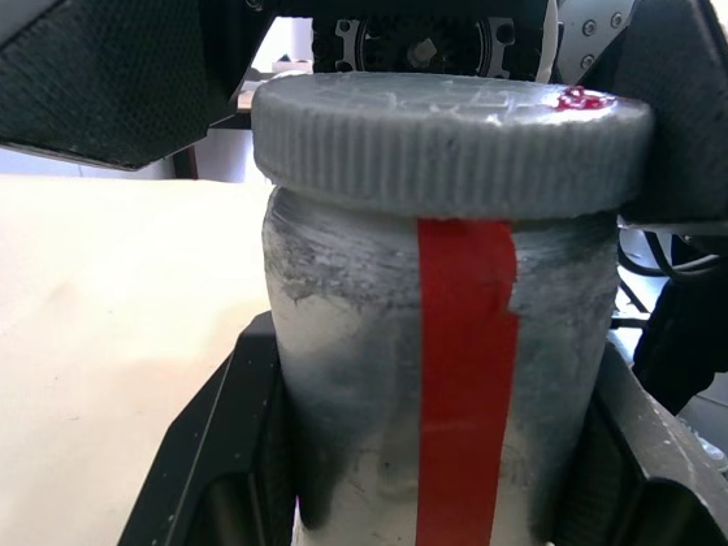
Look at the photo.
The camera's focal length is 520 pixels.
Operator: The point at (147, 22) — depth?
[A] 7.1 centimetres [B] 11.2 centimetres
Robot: [A]
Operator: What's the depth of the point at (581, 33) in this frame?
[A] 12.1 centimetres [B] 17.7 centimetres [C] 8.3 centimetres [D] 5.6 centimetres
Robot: [B]
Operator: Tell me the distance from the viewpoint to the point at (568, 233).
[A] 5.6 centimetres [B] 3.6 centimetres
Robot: [A]
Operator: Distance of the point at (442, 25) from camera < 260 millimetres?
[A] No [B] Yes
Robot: [B]
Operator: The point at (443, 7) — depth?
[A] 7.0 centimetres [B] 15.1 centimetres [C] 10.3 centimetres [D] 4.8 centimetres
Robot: [C]
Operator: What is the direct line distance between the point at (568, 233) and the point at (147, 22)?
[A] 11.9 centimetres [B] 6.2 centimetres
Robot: [B]
